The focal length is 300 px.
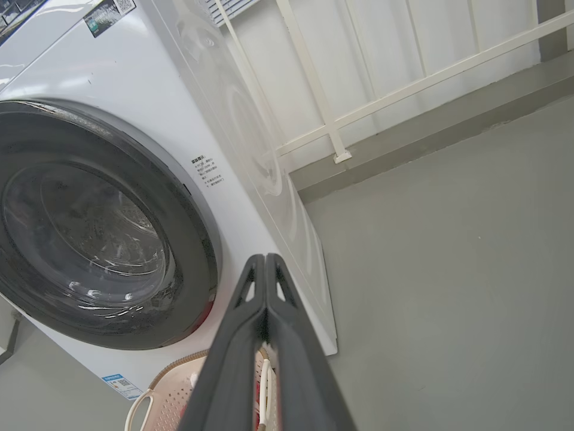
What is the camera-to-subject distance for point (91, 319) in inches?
21.10

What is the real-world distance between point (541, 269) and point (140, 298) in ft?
2.574

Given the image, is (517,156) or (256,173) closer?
(256,173)

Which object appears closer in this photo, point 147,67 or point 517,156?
point 147,67

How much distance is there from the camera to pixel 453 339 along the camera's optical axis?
545 mm

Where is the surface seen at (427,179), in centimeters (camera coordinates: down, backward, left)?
(-11.8, -105.9, -47.3)

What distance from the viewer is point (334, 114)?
1.390 meters

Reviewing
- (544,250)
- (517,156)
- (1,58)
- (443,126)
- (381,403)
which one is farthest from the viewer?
(443,126)

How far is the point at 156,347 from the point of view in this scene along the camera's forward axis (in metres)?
0.548

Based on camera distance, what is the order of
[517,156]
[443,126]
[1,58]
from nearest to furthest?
1. [1,58]
2. [517,156]
3. [443,126]

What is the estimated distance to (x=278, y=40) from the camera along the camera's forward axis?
128.6 cm

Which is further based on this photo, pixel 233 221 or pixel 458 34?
pixel 458 34

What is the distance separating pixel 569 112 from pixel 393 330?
973mm

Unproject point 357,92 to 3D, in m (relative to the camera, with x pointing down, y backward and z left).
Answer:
(-0.529, -1.349, -0.300)

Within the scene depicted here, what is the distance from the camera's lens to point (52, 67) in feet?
1.133

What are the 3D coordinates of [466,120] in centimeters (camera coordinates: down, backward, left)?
(-34.1, -115.0, -64.6)

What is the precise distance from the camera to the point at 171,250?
45.3cm

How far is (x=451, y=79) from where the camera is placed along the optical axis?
4.392 ft

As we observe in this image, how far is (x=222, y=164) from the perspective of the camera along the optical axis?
0.405m

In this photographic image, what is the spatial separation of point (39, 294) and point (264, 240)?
1.535 feet

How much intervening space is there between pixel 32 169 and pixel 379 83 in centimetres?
126.9

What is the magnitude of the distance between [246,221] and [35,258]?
42.8 cm

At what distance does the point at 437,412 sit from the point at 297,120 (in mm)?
1245
